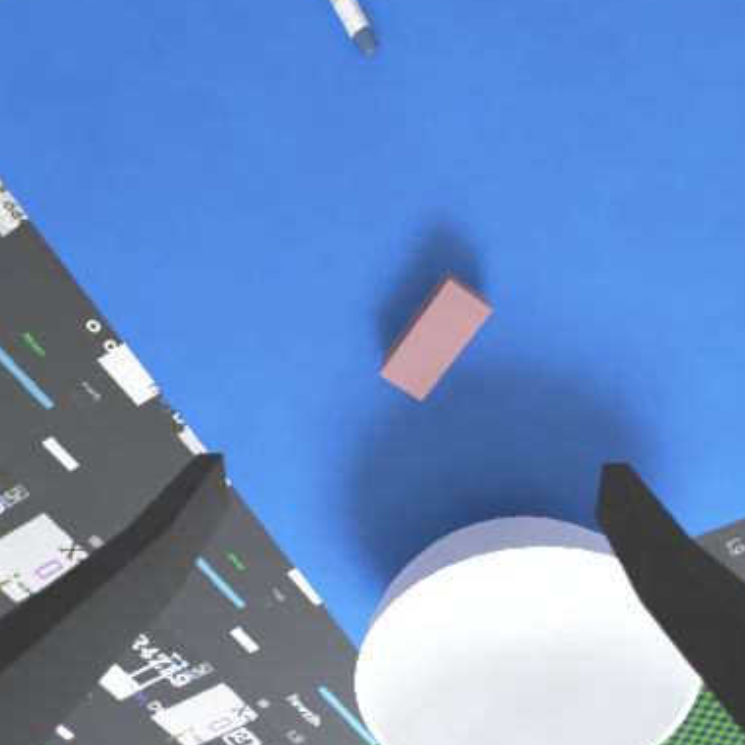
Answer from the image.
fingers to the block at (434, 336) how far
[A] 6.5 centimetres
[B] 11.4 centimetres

B

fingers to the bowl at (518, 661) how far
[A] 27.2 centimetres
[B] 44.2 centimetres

A

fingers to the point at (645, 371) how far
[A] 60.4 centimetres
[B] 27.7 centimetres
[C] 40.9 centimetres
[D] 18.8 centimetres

D

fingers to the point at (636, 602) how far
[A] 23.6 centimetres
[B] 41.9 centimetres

A

